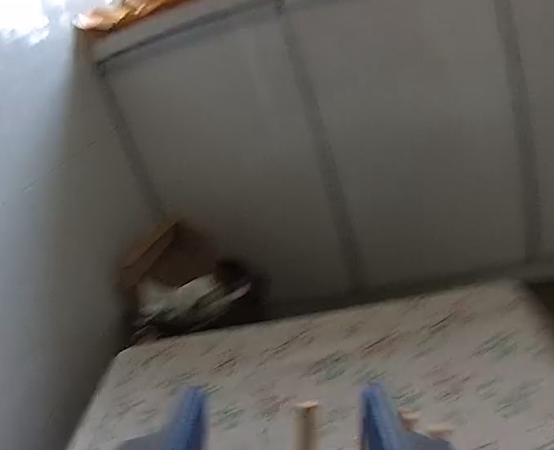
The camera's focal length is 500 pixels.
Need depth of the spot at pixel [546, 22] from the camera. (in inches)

Around 30.7 in

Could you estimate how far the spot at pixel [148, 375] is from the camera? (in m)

Around 0.649 m

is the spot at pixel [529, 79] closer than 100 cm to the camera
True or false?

True

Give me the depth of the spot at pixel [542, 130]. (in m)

Around 0.868 m

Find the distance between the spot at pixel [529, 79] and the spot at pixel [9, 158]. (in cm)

Around 90.3 cm

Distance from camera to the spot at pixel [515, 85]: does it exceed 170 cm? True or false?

False

